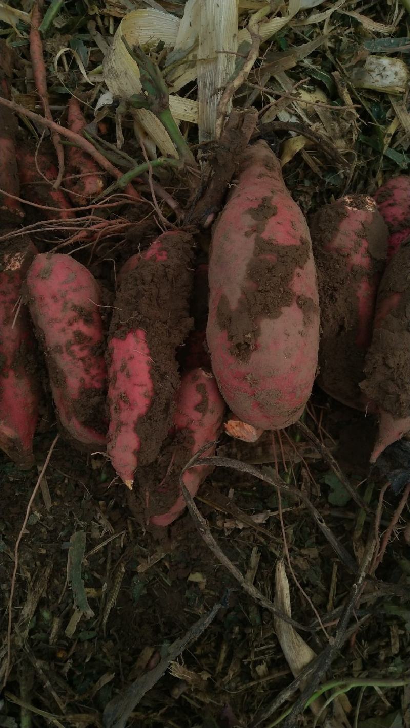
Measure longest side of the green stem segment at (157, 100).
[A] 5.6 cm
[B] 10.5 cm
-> [B]
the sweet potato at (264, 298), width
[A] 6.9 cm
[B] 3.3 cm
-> [A]
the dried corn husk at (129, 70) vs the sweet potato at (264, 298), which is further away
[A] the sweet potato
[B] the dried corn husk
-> [B]
